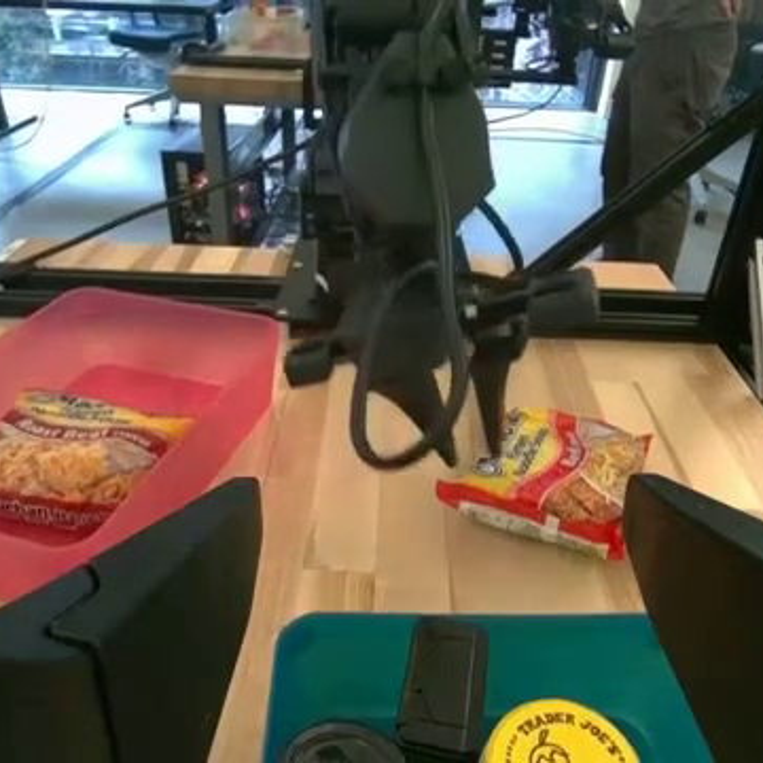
Question: Does the red-and-yellow ramen packet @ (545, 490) lie within 760 mm of the gripper's fingertips in a direct line? Write 1 for yes and 0 for no.
Answer: 1

Question: Please say which way the yellow-lidded jar must be moved horizontally for it to be centred in this photo.
Answer: left

Question: As pictured, are the gripper fingers to the left or the right of the teal container @ (583, 658)?
Answer: left

Question: i need to know: does the teal container @ (583, 658) go farther from the camera or closer to the camera when it's moved to the yellow-lidded jar?
Answer: closer

Question: Quick one: in the image, is the yellow-lidded jar down or up from the red-and-yellow ramen packet?
Answer: down

